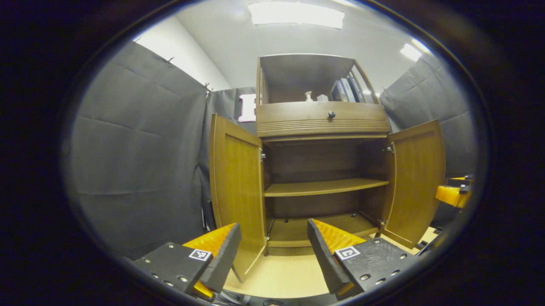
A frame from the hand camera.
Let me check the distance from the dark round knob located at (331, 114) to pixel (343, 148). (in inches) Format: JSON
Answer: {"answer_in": 16.9}
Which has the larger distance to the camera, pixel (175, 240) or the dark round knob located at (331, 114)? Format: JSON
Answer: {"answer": "pixel (175, 240)"}
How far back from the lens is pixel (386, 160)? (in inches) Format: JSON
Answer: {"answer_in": 18.3}
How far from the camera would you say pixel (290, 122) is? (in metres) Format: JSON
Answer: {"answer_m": 0.513}
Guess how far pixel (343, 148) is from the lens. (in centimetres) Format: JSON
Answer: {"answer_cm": 81.3}
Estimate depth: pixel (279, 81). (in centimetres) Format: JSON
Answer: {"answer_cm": 90.6}
